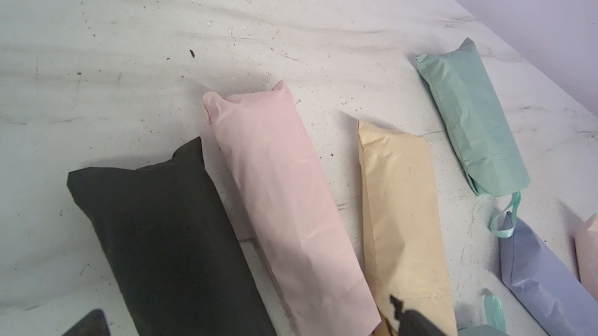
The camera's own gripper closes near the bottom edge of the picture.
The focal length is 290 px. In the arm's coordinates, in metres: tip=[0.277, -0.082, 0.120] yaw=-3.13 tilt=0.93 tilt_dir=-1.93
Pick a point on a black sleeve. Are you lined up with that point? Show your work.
Black sleeve: pixel (181, 267)
Going straight down, the gripper lands at: (201, 311)
Offset right in the picture ≈ -0.013 m
Offset up in the picture ≈ 0.021 m
Picture right, in the arm's axes = (cos(yaw), sin(yaw)) = (cos(-3.13), sin(-3.13)) = (-1.000, -0.012)
Picture up, in the arm's axes = (-sin(yaw), cos(yaw)) = (0.012, -1.000)
Move = offset right · picture right + offset up · picture up = -0.013 · (-1.000, -0.012) + 0.021 · (0.012, -1.000) = (0.013, -0.021) m
Goal = tip + move = (0.277, -0.082) + (0.013, -0.021) = (0.290, -0.103) m
Distance to move = √(0.013² + (-0.021)²) = 0.025 m
Lined up (within 0.02 m)? 0.025 ≥ 0.02, so no
